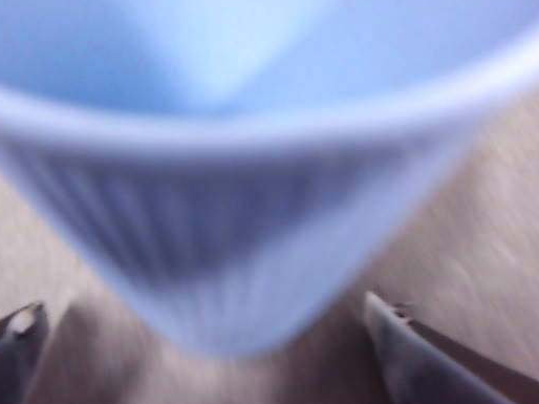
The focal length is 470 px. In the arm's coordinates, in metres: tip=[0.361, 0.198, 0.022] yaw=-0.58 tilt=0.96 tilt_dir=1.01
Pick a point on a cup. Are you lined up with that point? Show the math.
Cup: at (205, 206)
Going straight down, the gripper lands at: (216, 337)
Offset right in the image: about -0.001 m
Offset up in the image: about -0.008 m (measured in the arm's xy plane; from this camera angle, the point appears above the landing spot)
Image right, in the arm's axes = (cos(yaw), sin(yaw)) = (cos(-0.58), sin(-0.58)) = (0.836, -0.548)
Image up, in the arm's axes = (-sin(yaw), cos(yaw)) = (0.548, 0.836)
Move = offset right * image right + offset up * image up = -0.001 * (0.836, -0.548) + (-0.008) * (0.548, 0.836) = (-0.005, -0.006) m
Goal = tip + move = (0.361, 0.198) + (-0.005, -0.006) = (0.356, 0.192) m
Length of the move = sqrt((-0.005)^2 + (-0.006)^2) = 0.008 m
Lined up (within 0.02 m)? 0.008 < 0.02, so yes
